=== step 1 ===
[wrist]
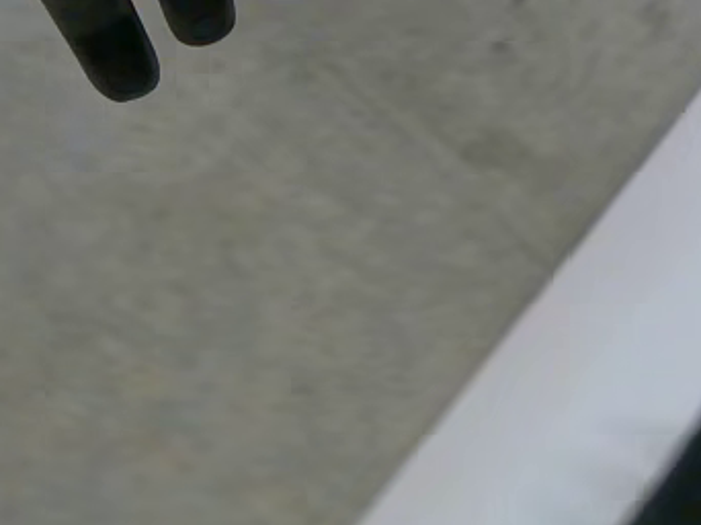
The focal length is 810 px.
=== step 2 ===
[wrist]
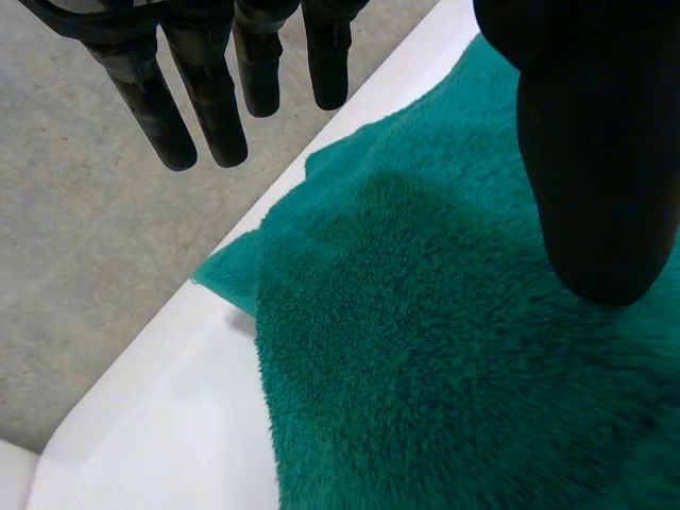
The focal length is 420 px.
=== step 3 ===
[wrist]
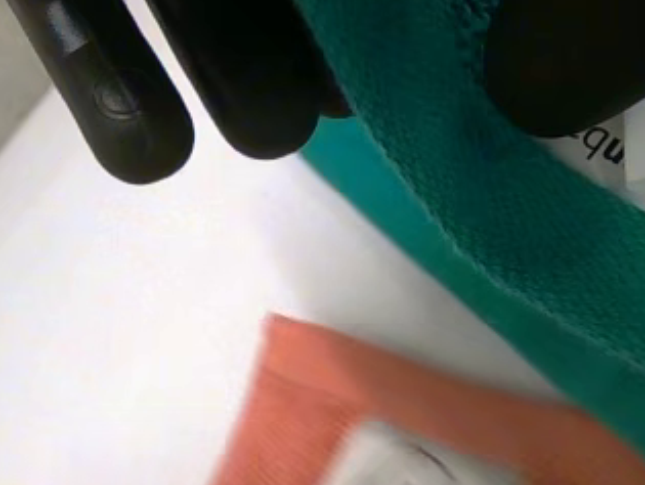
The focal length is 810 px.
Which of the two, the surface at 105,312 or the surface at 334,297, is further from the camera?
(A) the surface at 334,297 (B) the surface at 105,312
B
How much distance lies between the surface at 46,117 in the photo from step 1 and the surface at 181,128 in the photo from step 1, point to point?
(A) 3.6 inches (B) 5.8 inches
A
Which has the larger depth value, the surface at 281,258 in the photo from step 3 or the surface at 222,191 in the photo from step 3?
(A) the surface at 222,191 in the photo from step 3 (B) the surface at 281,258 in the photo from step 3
A
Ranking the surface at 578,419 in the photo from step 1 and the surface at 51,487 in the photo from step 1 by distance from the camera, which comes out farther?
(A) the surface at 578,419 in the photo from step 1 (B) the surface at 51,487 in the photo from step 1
B
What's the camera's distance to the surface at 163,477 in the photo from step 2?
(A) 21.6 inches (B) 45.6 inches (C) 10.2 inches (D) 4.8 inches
C
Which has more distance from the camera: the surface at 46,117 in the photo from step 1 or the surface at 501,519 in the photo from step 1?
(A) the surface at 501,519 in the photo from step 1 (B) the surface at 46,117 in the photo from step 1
B
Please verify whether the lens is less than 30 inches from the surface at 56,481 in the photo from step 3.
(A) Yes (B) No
A
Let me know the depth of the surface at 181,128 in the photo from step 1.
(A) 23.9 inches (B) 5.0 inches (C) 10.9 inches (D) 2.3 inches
A
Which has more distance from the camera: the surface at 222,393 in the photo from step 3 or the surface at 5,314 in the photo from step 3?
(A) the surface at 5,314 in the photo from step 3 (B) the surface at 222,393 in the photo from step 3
A
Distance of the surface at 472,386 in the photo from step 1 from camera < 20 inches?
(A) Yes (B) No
B
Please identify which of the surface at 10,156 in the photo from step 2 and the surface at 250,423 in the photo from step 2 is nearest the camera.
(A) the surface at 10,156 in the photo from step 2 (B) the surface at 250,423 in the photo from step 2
B
